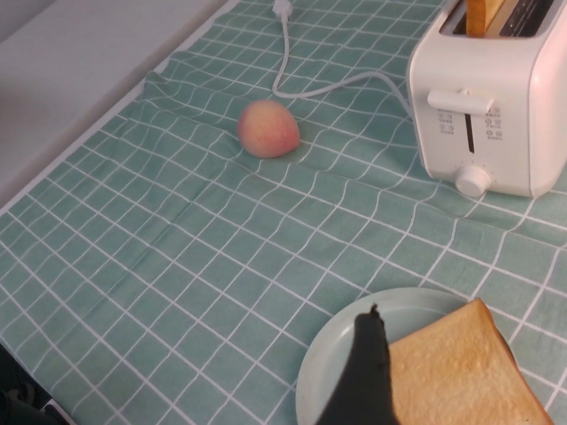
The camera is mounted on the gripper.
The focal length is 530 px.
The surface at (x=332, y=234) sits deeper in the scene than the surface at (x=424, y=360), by 0.16 m.
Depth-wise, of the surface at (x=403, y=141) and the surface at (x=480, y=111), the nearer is the surface at (x=480, y=111).
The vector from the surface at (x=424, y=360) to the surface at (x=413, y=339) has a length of 0.02 m.
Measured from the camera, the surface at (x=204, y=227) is 0.69 m away.
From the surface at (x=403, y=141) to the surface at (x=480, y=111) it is 0.21 m.
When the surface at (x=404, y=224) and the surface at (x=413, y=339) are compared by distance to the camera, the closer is the surface at (x=413, y=339).
